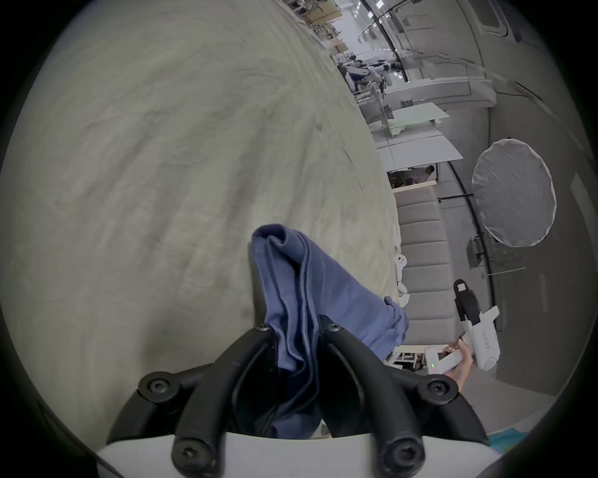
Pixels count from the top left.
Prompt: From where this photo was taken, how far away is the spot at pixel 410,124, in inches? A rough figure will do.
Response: approximately 107 in

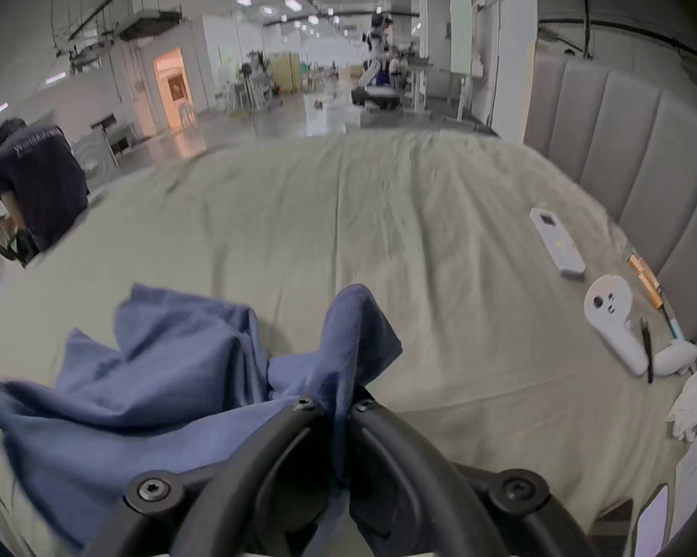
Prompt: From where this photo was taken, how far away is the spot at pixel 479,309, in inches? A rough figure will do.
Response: approximately 9 in

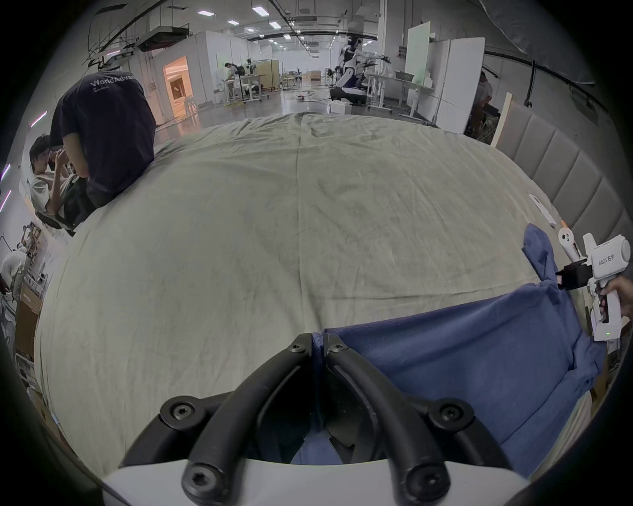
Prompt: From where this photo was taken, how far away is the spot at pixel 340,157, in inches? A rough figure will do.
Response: approximately 15 in

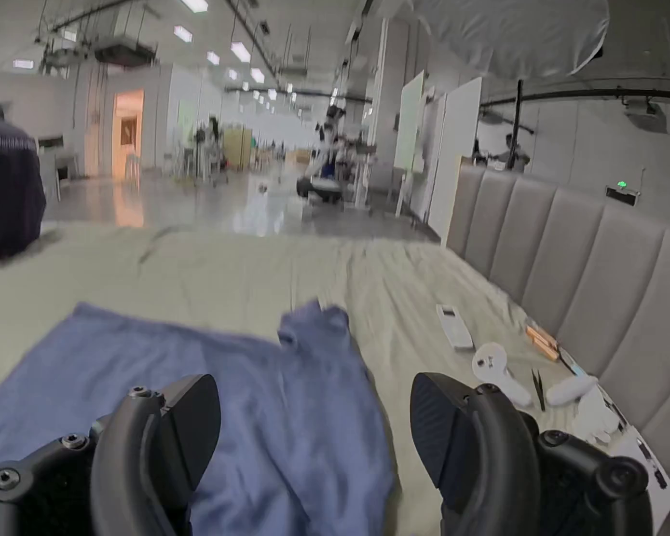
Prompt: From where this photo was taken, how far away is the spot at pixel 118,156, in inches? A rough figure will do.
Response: approximately 205 in

